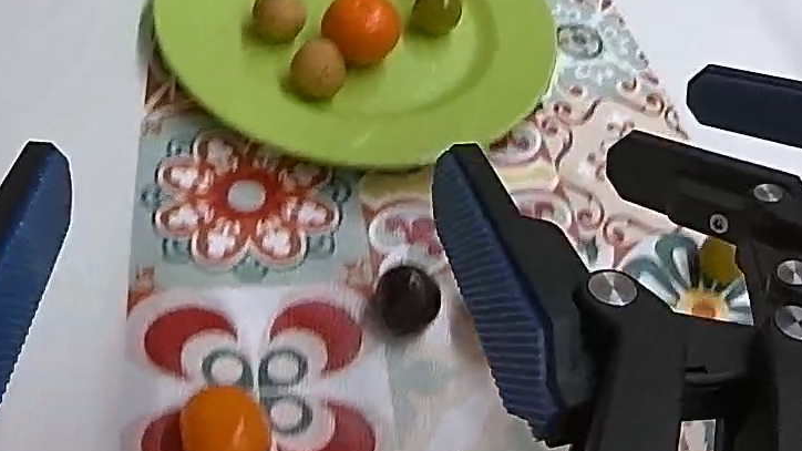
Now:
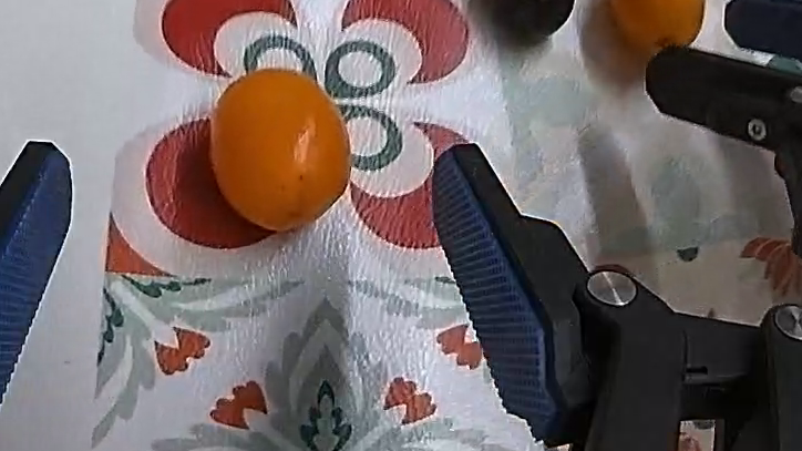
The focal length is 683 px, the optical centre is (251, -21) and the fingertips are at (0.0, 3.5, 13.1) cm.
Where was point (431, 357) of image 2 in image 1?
out of view
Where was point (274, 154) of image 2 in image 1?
[219, 439]
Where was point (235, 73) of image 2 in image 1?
[196, 378]
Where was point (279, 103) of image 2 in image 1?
[221, 409]
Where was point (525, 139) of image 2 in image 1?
[404, 405]
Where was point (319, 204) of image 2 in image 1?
out of view
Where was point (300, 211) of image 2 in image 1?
out of view
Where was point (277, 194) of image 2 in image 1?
out of view
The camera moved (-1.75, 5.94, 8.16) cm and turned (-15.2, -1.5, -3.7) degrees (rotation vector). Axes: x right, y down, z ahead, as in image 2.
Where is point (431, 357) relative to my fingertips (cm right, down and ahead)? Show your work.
Match in image 1: out of view, so can't triangulate
Depth: about 13.2 cm
Right of the camera: about 4.0 cm
Down from the camera: about 8.5 cm
From the fingertips = (right, down, depth) - fingertips = (4.0, 8.5, 13.2) - (0.0, 3.5, 13.1) = (4.0, 5.0, 0.1) cm
Between the fingers? no
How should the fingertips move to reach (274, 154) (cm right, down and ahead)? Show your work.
Match in image 1: (219, 439)
Lens distortion: too large to triangulate
Depth: about 13.4 cm
Right of the camera = (x - centre x) * depth / focal length = (274 - 251) * 13.4 / 683 = 0.5 cm
Down from the camera = (y - centre y) * depth / focal length = (154 - (-21)) * 13.4 / 683 = 3.4 cm
From the fingertips = (right, down, depth) - fingertips = (0.5, 3.4, 13.4) - (0.0, 3.5, 13.1) = (0.5, -0.1, 0.3) cm
Between the fingers? yes
